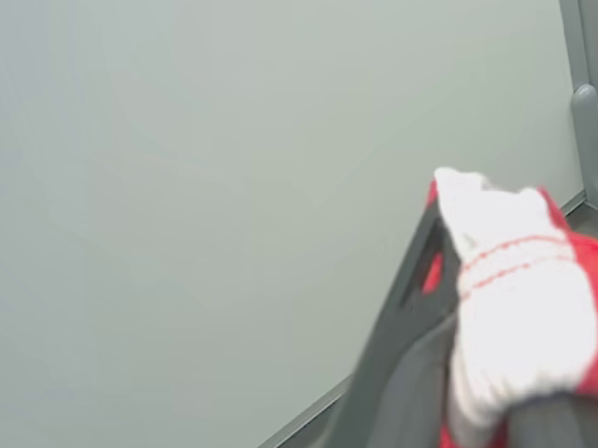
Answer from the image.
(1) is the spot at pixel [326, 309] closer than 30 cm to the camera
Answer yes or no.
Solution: no
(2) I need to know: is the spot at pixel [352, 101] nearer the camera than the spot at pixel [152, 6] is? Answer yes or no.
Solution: no
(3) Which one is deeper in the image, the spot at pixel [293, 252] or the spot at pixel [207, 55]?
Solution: the spot at pixel [293, 252]
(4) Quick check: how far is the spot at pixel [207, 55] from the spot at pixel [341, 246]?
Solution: around 23.7 cm
